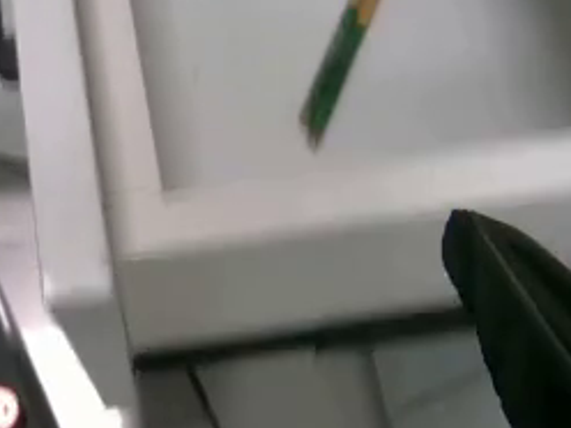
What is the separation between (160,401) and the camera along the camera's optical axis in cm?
51.2

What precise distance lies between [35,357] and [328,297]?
28.1 centimetres

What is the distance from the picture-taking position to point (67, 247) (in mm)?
186

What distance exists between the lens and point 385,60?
41.5 cm

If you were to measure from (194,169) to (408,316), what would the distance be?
125 mm

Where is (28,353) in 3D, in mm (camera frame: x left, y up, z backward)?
(182, -100, -517)

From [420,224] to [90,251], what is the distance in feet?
0.375

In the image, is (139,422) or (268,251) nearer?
(268,251)

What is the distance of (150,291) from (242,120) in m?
0.151

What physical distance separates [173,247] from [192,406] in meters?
0.312

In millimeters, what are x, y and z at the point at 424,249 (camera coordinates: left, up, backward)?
(-47, -13, -284)

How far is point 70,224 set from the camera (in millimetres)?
188

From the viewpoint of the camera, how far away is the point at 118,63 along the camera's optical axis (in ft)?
0.812

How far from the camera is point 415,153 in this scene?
0.395m

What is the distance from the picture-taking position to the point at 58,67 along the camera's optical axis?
0.671ft

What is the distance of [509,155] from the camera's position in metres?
0.256

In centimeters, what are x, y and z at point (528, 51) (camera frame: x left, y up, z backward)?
(-12.0, 8.3, -43.1)

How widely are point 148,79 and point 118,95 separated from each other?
16.0 cm

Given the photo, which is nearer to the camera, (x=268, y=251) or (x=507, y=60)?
(x=268, y=251)

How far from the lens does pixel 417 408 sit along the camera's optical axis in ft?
1.810
